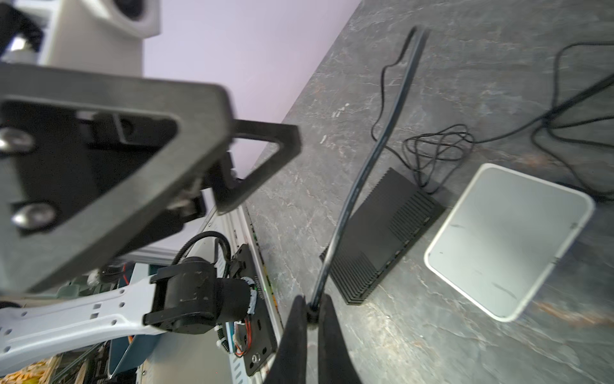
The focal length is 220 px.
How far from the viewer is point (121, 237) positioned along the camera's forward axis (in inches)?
2.51

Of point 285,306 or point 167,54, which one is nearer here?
point 285,306

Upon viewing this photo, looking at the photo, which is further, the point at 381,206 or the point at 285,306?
the point at 285,306

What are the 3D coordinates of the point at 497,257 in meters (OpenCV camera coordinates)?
(0.147, 0.054, 0.170)

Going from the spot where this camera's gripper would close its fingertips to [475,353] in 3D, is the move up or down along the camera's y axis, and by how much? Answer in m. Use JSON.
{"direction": "down", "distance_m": 0.080}

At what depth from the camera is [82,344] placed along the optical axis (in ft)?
0.896

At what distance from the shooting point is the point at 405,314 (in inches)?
8.66

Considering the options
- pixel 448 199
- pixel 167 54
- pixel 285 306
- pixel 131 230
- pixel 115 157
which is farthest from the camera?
pixel 167 54

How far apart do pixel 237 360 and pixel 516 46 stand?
0.554 m

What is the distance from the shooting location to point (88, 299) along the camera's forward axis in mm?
284

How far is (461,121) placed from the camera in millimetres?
241

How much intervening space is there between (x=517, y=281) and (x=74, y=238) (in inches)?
9.65

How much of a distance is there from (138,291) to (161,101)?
1.103 ft

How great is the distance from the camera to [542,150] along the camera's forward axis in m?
0.187

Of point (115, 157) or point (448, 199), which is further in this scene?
point (448, 199)

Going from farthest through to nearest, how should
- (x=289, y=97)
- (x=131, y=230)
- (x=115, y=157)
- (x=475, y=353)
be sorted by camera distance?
(x=289, y=97), (x=475, y=353), (x=115, y=157), (x=131, y=230)

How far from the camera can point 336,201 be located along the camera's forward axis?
0.328 m

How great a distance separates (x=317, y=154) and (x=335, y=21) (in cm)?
32.3

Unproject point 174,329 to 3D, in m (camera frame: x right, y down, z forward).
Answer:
(-0.177, 0.177, 0.281)

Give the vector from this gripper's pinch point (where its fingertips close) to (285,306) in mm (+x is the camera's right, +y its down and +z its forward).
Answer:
(-37, 125, 236)

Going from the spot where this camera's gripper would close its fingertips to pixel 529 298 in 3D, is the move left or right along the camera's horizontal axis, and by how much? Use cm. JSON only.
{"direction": "right", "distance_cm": 15.7}

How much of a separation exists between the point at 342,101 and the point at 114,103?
0.370 meters

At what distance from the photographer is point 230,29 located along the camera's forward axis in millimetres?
424

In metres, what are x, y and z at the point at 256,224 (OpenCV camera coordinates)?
(-0.113, 0.079, 0.458)

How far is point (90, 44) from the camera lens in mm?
103

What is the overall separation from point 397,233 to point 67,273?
0.758ft

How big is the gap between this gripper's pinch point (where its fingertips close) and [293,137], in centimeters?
9.0
